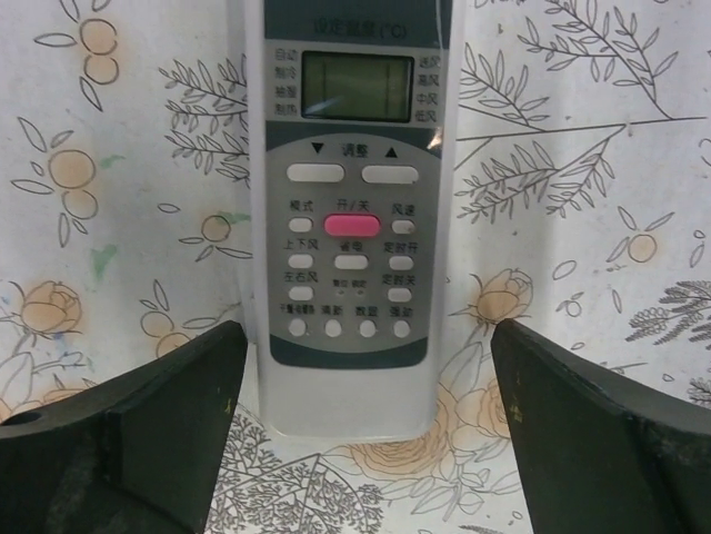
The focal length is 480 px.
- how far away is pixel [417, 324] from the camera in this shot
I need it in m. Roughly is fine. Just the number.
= 0.13
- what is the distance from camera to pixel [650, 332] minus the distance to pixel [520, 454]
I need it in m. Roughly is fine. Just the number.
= 0.03
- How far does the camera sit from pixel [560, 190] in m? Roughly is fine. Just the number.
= 0.14
